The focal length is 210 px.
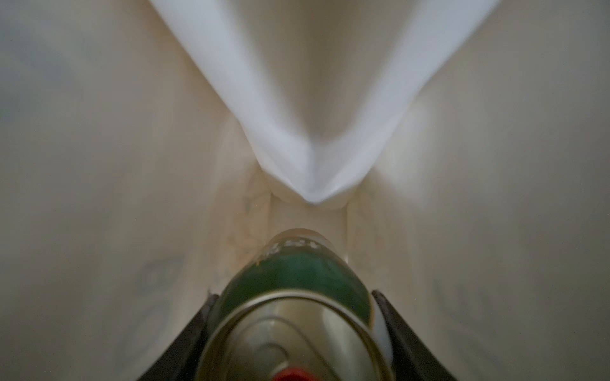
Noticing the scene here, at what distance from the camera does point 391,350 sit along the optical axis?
71 mm

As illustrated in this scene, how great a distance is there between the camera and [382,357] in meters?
0.07

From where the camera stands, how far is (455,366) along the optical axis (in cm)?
16.5

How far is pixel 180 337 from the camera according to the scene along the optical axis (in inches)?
2.75

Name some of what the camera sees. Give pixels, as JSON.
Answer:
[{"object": "green can", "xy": [297, 273]}]

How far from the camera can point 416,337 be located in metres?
0.07

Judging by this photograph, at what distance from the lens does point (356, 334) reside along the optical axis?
0.07 m

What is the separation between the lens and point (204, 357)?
0.07 meters
